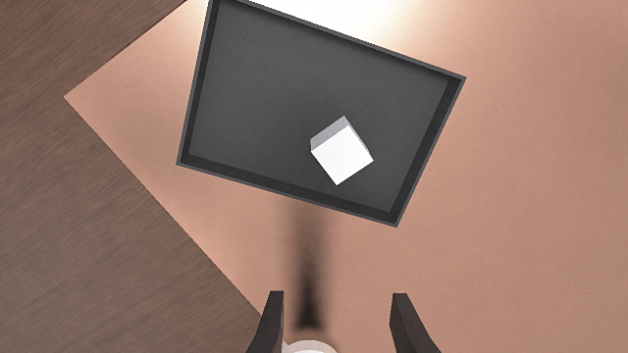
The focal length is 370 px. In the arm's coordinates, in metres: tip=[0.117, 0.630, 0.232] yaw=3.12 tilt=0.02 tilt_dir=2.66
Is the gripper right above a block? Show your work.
Block: at (340, 150)
Spot straight below the gripper: (315, 111)
Gap right in the image ≈ 0.024 m
Gap up in the image ≈ -0.027 m
Image right, in the arm's axes = (cos(yaw), sin(yaw)) = (cos(3.12), sin(3.12)) = (-1.000, 0.022)
Image up, in the arm's axes = (-sin(yaw), cos(yaw)) = (-0.022, -1.000)
Move = gap right * image right + gap up * image up = 0.024 * (-1.000, 0.022) + (-0.027) * (-0.022, -1.000) = (-0.023, 0.028) m
Target = tip + move = (0.117, 0.630) + (-0.023, 0.028) = (0.094, 0.658) m
Distance to move = sqrt((-0.023)^2 + 0.028^2) = 0.036 m
Lined up (within 0.02 m)? 0.036 >= 0.02, so no
